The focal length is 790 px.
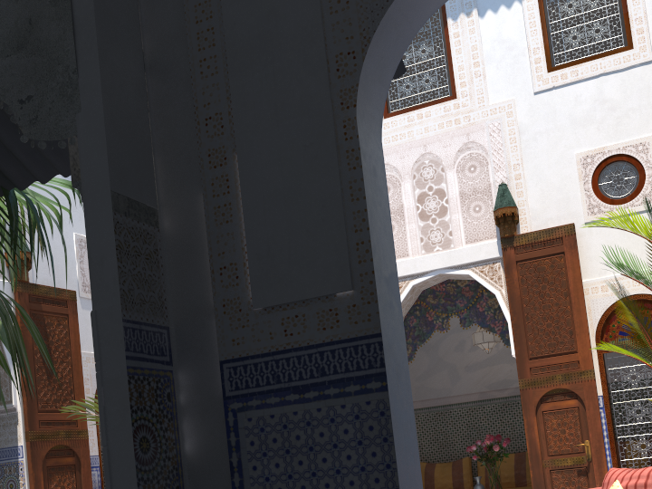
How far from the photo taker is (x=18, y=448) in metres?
5.78

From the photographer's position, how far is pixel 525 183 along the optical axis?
643cm

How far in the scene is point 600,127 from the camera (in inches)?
247

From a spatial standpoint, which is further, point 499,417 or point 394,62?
point 499,417

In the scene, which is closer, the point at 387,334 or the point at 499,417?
the point at 387,334

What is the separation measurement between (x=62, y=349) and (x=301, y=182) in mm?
4917

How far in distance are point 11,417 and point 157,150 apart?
4.48m

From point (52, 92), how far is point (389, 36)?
753 mm

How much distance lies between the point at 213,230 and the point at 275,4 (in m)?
0.55

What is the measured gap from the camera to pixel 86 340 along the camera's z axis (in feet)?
22.0

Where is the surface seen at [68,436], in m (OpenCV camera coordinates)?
(-2.00, 1.48, 6.08)

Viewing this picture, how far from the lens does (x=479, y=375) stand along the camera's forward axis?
8.55 meters

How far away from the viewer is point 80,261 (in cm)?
690

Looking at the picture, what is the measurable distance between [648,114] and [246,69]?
491cm

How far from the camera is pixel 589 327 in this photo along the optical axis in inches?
235

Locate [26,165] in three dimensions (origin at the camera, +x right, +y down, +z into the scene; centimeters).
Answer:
(-113, -29, 316)

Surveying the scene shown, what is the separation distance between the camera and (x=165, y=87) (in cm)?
214

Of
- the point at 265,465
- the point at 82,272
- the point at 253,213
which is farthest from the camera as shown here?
the point at 82,272

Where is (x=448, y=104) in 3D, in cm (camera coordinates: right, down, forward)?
(102, -113, 684)

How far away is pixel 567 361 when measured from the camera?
5922 mm

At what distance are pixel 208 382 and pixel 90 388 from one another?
5.04 m

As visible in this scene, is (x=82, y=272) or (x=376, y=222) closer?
(x=376, y=222)

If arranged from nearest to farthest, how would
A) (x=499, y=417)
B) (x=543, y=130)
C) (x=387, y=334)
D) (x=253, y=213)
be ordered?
1. (x=387, y=334)
2. (x=253, y=213)
3. (x=543, y=130)
4. (x=499, y=417)
